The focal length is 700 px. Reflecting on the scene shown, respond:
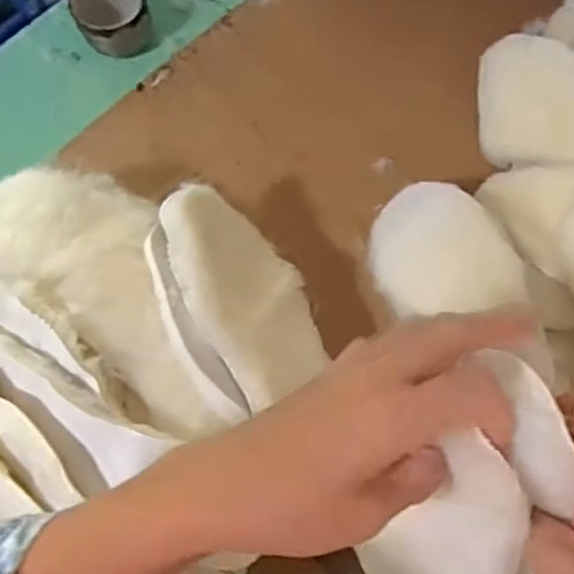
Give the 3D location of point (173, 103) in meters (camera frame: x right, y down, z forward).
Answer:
(-0.095, -0.156, 0.615)

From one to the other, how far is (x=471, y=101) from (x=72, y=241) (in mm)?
334

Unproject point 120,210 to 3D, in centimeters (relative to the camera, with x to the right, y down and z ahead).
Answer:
(-11.0, -5.0, 48.3)

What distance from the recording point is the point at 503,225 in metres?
0.491

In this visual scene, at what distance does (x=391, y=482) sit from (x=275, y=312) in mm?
224

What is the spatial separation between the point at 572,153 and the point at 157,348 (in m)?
0.335

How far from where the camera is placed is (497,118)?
55.1 cm

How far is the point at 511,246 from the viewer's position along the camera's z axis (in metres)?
0.484

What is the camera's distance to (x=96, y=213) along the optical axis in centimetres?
48.2

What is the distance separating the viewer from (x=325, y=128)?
1.931 ft

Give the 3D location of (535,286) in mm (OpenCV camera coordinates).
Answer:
(177, 0, 484)

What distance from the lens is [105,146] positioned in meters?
0.598

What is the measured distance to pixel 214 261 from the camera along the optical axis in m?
0.463

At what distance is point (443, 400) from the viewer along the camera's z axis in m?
0.265

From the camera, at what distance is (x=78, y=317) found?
449 mm
